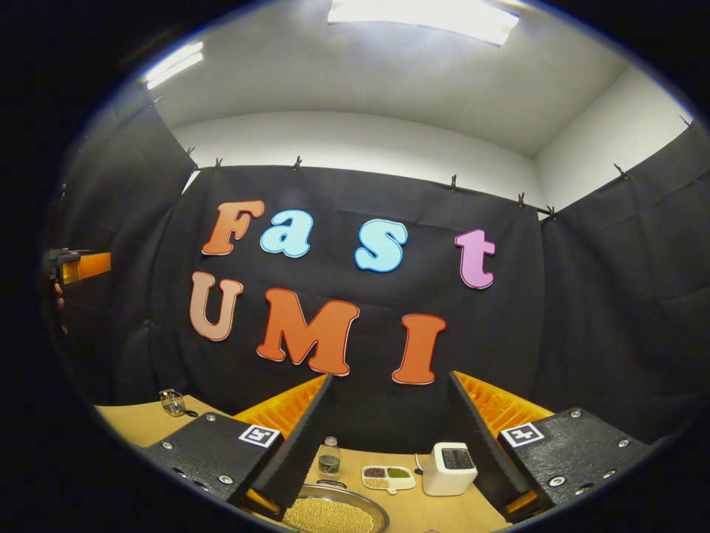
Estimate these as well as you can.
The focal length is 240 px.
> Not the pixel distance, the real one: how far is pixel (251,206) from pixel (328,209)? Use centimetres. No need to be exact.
about 36 cm
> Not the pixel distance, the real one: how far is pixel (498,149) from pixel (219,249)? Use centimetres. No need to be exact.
about 278 cm
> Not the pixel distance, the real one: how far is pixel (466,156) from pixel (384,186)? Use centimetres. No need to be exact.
about 165 cm
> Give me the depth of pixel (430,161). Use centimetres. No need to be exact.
about 193 cm
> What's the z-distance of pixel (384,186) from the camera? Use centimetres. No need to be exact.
about 94 cm
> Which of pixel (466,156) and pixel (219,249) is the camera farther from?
pixel (466,156)
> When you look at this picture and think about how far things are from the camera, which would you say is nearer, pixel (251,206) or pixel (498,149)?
pixel (251,206)
